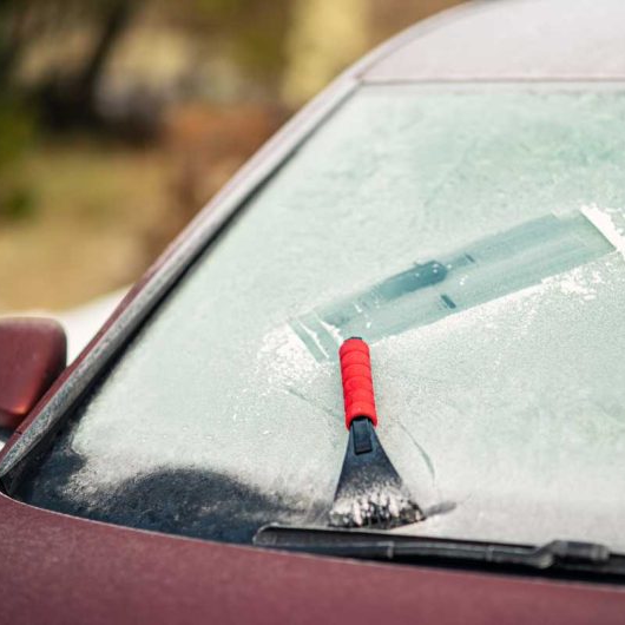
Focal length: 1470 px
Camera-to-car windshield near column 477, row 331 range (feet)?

5.7

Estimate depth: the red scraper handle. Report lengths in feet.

5.5

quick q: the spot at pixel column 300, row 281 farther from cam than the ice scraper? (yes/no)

Yes.

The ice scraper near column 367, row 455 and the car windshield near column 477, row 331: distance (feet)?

0.7

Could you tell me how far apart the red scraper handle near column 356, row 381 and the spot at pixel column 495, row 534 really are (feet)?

0.9

